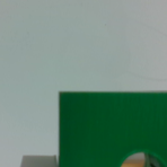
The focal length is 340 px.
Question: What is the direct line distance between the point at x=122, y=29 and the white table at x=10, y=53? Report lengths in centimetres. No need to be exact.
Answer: Best guess: 12 cm.

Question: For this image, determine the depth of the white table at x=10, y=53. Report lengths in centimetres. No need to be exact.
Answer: Somewhere near 37 cm.

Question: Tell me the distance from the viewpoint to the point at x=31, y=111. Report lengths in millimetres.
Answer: Maybe 376 mm.

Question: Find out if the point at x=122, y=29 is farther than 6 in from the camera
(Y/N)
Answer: Y

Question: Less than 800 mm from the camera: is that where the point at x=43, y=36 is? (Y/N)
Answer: Y

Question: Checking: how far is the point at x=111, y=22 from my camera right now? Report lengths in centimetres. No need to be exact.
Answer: Roughly 38 cm.

